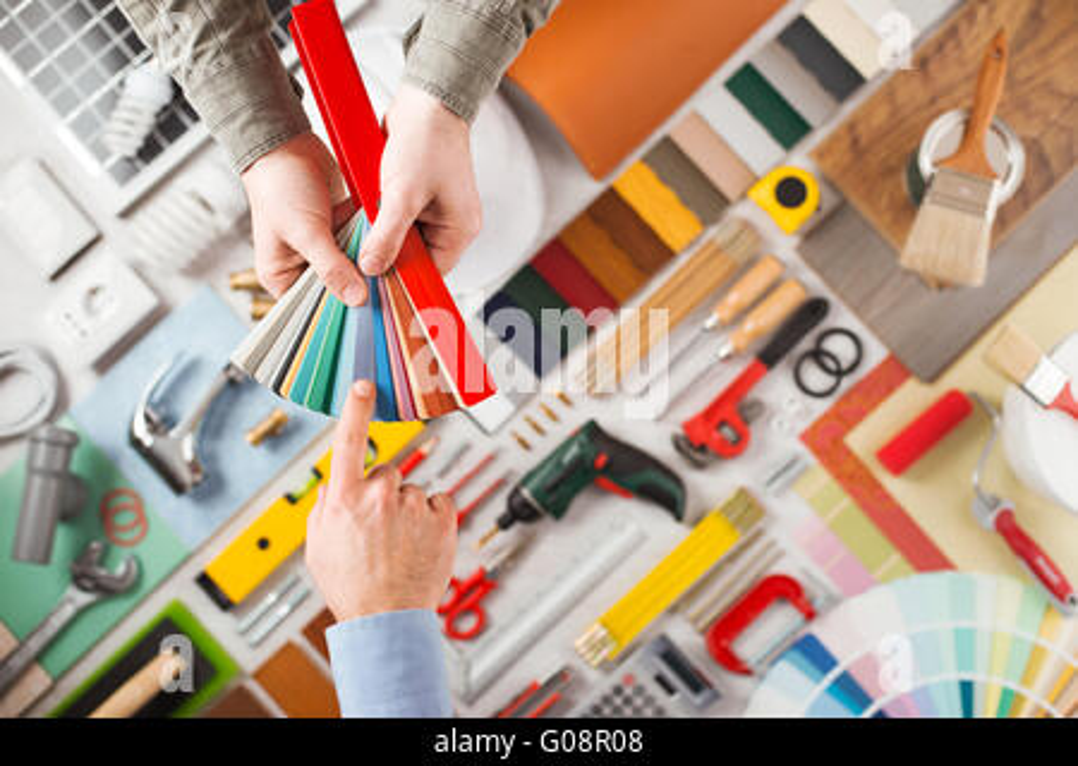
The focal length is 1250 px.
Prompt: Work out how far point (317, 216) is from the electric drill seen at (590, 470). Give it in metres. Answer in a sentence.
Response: A string stretched from point (317, 216) to the electric drill seen at (590, 470) would measure 0.42 m.

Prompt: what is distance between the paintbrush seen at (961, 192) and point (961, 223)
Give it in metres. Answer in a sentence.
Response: Measured in 3D, the distance from the paintbrush seen at (961, 192) to point (961, 223) is 0.03 m.

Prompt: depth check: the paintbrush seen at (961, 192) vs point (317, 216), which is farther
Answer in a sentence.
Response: Comparing how far the paintbrush seen at (961, 192) and point (317, 216) are from the camera, the farther is the paintbrush seen at (961, 192).

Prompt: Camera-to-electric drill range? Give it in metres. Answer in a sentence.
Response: The electric drill appears at a camera distance of 1.33 m.

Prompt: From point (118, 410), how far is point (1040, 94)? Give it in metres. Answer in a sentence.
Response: As the crow flies, point (118, 410) to point (1040, 94) is 1.05 m.

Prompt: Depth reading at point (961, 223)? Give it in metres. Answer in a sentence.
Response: In this image, the depth of point (961, 223) is roughly 1.26 m.

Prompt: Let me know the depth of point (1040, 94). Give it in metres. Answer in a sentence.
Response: Point (1040, 94) lies at roughly 1.34 m from the camera.

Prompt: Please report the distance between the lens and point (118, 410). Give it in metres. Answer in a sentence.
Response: Along the camera's viewing axis, point (118, 410) is 1.36 m out.

